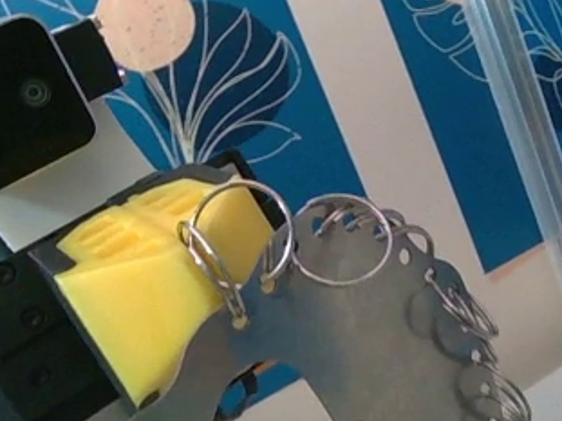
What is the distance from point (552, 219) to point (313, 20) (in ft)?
1.303

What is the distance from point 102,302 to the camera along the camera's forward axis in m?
0.158

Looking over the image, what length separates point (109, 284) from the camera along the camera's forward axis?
157 mm

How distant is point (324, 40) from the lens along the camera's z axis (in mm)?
814

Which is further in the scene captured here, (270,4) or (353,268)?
(270,4)

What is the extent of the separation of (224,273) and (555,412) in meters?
0.732

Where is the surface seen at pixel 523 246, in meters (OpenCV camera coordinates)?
(0.317, 0.047, 0.903)

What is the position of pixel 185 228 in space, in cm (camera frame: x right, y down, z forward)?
(-2.0, 0.4, 15.7)

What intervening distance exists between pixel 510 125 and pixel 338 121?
22.9 cm

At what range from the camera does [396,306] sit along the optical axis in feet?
0.493

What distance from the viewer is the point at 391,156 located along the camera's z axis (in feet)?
2.771

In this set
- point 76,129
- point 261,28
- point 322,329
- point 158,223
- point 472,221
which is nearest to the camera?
point 322,329

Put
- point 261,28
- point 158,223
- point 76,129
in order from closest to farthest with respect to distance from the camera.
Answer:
point 158,223
point 76,129
point 261,28

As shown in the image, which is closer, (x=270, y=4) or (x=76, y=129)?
(x=76, y=129)

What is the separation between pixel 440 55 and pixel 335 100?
0.148m

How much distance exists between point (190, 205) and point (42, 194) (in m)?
0.062

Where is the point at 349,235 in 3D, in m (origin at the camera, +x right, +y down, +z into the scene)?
(0.015, 0.005, 0.151)

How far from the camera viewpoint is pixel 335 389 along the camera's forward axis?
0.149 metres

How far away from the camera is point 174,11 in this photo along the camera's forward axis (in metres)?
0.769

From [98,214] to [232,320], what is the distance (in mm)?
85

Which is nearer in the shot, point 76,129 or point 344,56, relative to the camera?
point 76,129

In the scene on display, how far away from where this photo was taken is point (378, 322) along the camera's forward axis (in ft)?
0.489

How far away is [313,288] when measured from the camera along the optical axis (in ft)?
0.484
